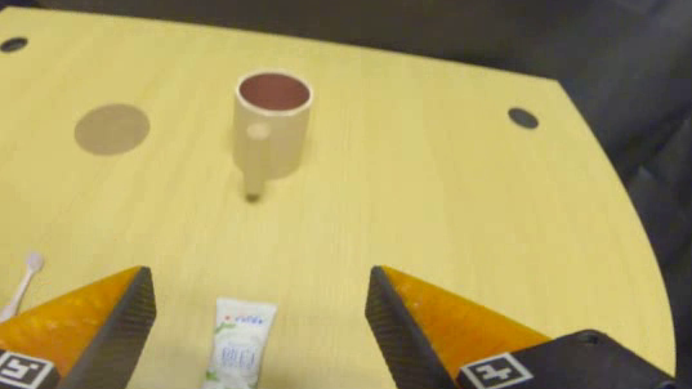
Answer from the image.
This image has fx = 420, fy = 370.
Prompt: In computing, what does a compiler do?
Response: It translates source code written in a programming language into another form, often machine code that a computer can run.

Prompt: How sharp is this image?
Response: It is rather soft and blurry, with little fine detail.

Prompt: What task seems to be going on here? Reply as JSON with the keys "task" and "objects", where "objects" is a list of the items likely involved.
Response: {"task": "picking up or arranging toiletry items on a table, perhaps placing them in the mug", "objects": ["toothpaste tube", "toothbrush", "mug"]}

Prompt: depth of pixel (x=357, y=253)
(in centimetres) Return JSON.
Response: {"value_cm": 40.5}

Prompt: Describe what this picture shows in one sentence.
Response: A gripper with two orange and black fingers is held over a light wooden table with a mug, a tube of toothpaste and what looks like a toothbrush on it.

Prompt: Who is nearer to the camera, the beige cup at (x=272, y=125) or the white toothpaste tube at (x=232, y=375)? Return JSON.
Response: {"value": "white toothpaste tube"}

